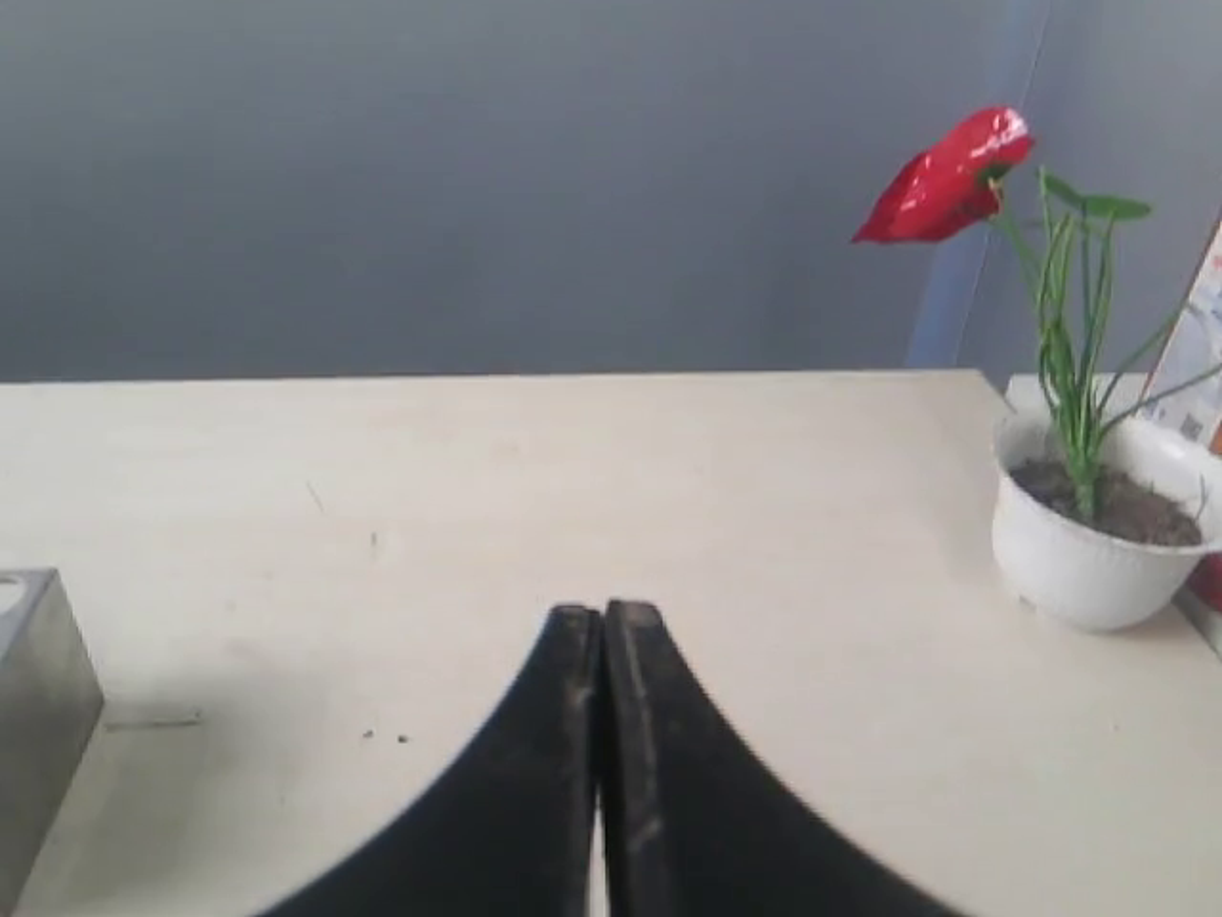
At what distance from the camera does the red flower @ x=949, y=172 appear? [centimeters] about 64.3 centimeters
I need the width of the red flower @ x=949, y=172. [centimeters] about 6.2 centimeters
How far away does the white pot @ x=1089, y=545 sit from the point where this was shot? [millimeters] about 476 millimeters
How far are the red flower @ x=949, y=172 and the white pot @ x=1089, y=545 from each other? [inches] about 11.2 inches
